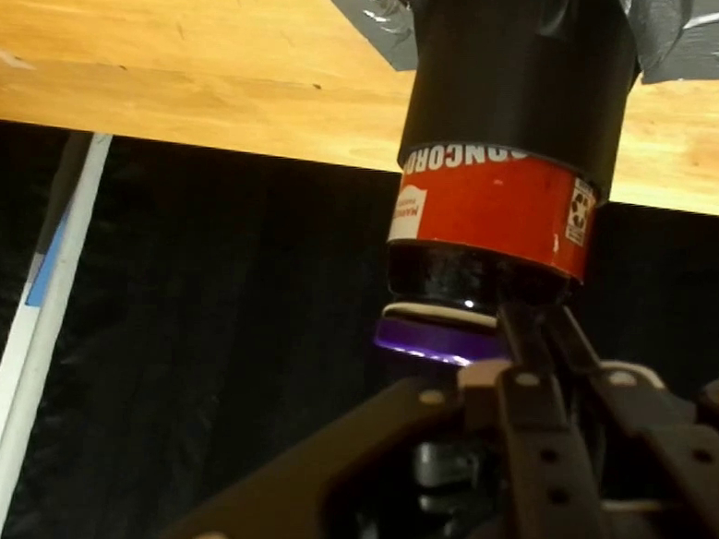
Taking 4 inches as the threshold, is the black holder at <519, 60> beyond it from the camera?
yes
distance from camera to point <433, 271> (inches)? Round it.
9 inches
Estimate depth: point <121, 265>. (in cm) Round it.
90 centimetres
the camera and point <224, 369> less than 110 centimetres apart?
yes
